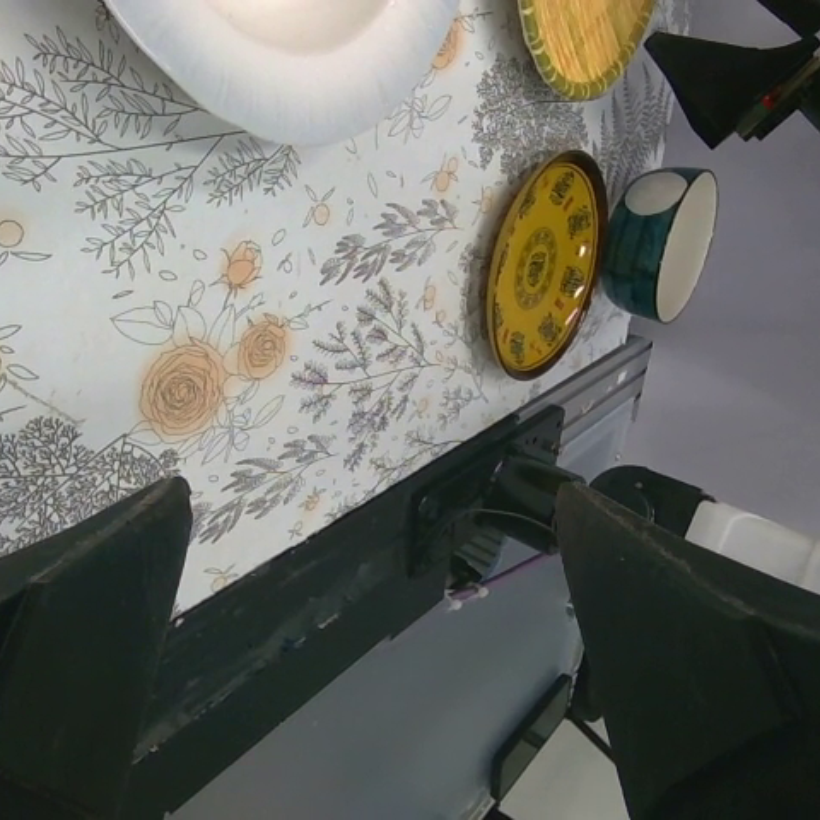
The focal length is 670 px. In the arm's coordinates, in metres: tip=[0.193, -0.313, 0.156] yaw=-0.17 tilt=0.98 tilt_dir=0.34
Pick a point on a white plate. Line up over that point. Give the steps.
White plate: at (301, 72)
Spot straight below the gripper: (57, 359)
Offset right in the picture ≈ 0.085 m
Offset up in the picture ≈ 0.086 m
Picture right, in the arm's axes = (cos(yaw), sin(yaw)) = (cos(-0.17), sin(-0.17)) = (0.986, -0.169)
Picture up, in the arm's axes = (-sin(yaw), cos(yaw)) = (0.169, 0.986)
Move = offset right × picture right + offset up × picture up = 0.085 × (0.986, -0.169) + 0.086 × (0.169, 0.986) = (0.098, 0.070) m
Target = tip + move = (0.193, -0.313) + (0.098, 0.070) = (0.291, -0.243) m
Length of the move = √(0.098² + 0.070²) = 0.120 m
Lined up before moving (within 0.02 m)? 0.120 ≥ 0.02, so no
